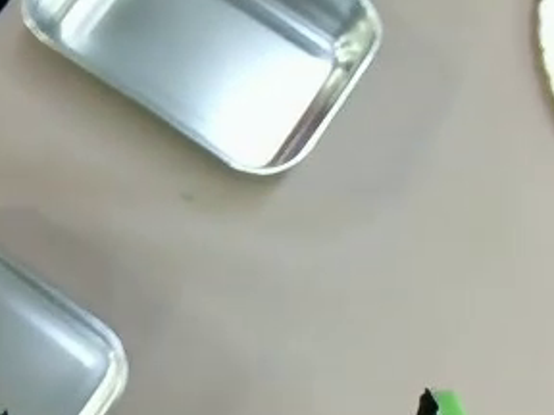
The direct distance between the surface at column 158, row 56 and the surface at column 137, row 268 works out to 132 millimetres.
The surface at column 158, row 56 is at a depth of 425 millimetres.
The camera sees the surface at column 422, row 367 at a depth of 416 millimetres.
